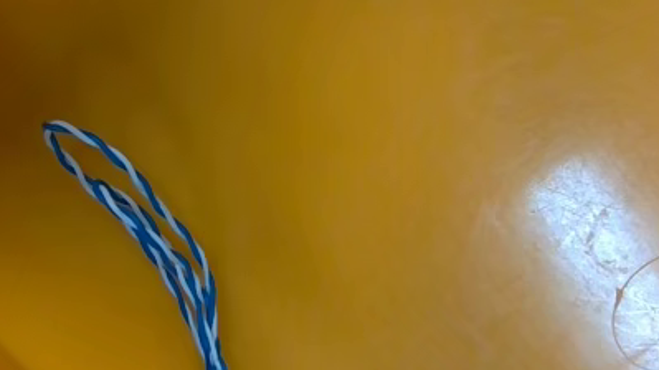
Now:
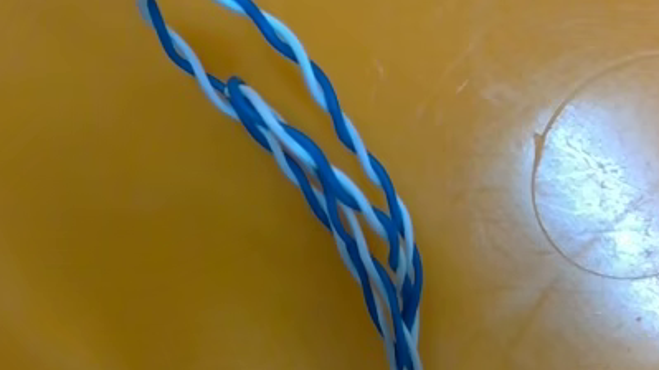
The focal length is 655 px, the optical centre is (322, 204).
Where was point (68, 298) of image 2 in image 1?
[336, 362]
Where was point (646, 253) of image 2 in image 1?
out of view
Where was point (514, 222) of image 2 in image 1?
[600, 336]
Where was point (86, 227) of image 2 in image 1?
[356, 322]
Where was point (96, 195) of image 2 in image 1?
[365, 305]
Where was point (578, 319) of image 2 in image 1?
out of view
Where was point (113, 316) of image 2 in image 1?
out of view
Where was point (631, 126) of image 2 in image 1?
out of view
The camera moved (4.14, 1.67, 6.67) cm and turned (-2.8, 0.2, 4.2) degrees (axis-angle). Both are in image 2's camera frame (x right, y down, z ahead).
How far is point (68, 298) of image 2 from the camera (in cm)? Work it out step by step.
Match in image 1: (336, 362)
Lens distortion: small
Without the rotation = (336, 362) rotated by (2.8, -0.2, -4.2) degrees = (344, 327)
Shift in x = 344 - 68 = 276 px
Pixels from centre = 344 - 322 = 22 px
Depth = (focal length * move right - pixels from centre * move ahead) / shift = (655 * 4.14 - 22 * 6.67) / 276 = (2711.7 - 146.74) / 276 = 2564.96 / 276 = 9.3 cm
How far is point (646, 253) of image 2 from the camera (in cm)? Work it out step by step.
Match in image 1: out of view, so can't triangulate
Estimated depth ~ 9.4 cm
